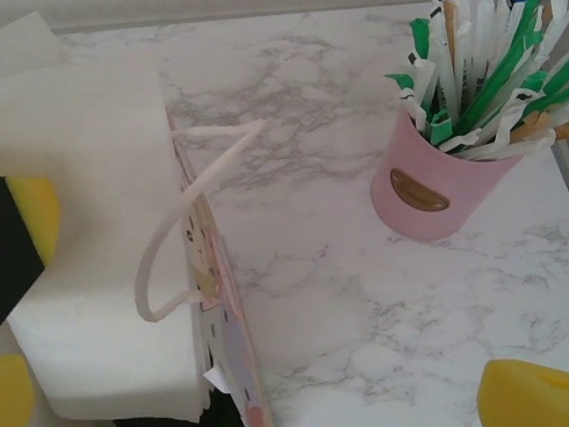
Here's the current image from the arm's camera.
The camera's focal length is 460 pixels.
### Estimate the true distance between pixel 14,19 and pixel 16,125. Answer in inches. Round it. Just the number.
22

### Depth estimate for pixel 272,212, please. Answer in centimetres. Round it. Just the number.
50

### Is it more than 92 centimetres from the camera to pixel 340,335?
No

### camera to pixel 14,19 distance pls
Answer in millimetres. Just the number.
612

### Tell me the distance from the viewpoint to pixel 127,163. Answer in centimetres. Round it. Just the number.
19

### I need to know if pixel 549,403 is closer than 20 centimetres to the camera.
Yes

